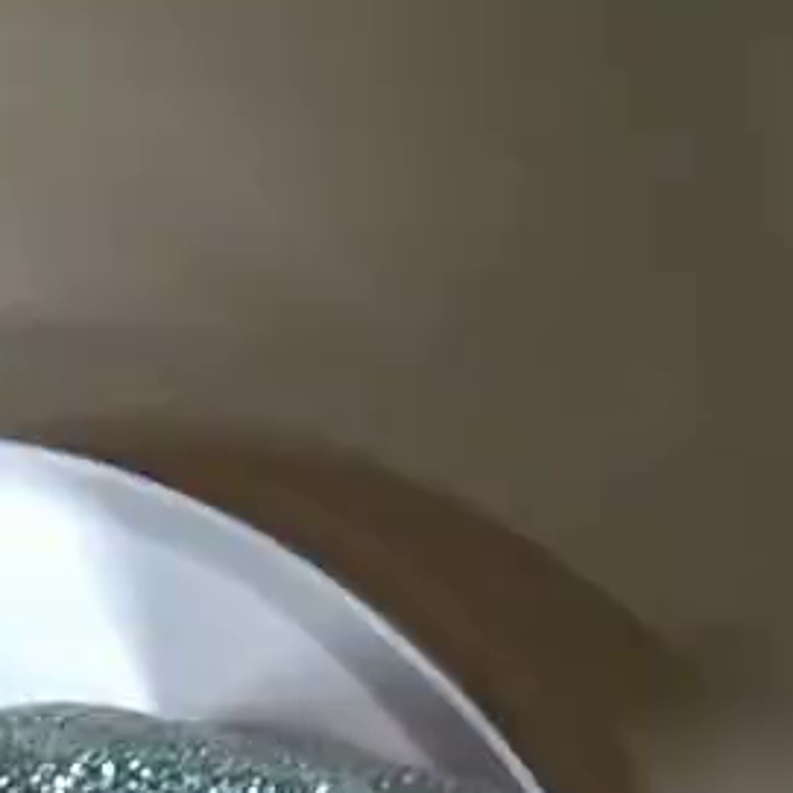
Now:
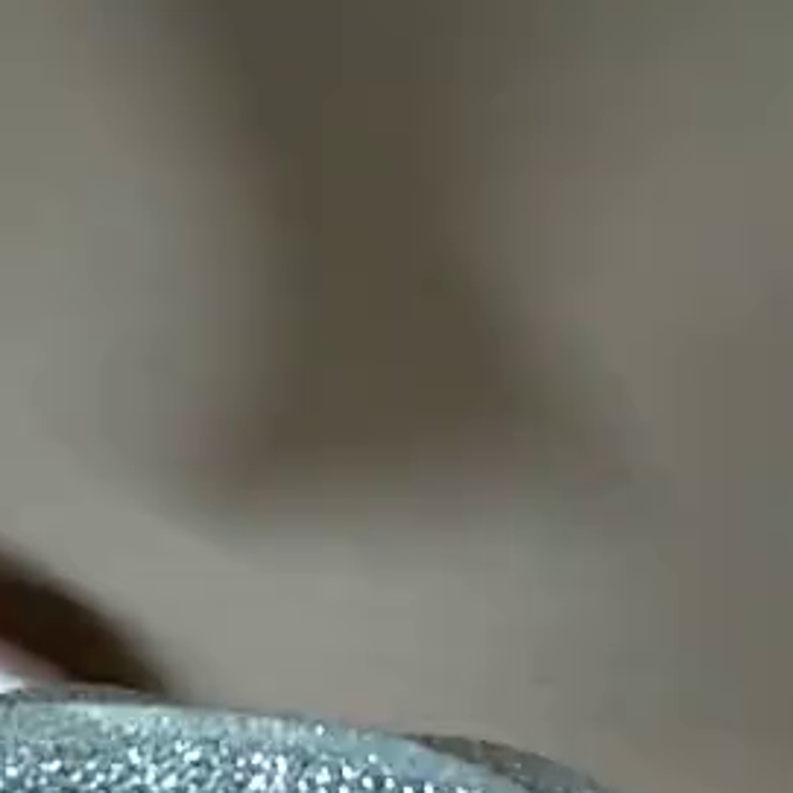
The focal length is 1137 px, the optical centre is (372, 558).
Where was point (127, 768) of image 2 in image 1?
moved
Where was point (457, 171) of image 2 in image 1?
out of view
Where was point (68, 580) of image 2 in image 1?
[384, 485]
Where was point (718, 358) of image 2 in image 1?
out of view
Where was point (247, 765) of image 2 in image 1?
moved
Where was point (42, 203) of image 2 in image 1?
out of view
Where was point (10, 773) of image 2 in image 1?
moved
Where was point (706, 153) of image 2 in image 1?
out of view
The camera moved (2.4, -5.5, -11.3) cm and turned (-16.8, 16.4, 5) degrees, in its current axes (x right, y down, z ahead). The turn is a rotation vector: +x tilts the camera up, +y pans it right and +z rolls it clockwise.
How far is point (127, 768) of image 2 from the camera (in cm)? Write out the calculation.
Match in image 1: it moved, so can't triangulate
Estimated depth ≈ 13.0 cm
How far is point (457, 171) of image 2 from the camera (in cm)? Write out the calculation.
Match in image 1: out of view, so can't triangulate
Estimated depth ≈ 20.1 cm
